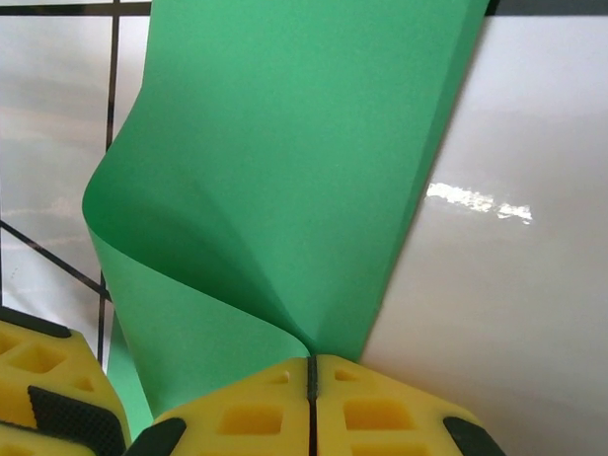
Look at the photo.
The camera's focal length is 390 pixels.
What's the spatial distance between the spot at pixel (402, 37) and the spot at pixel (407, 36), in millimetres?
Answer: 1 mm
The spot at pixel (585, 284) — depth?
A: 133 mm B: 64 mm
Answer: B
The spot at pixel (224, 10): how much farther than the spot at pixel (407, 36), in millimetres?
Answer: 22 mm
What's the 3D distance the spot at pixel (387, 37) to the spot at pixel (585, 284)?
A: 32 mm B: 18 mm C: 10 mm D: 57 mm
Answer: D
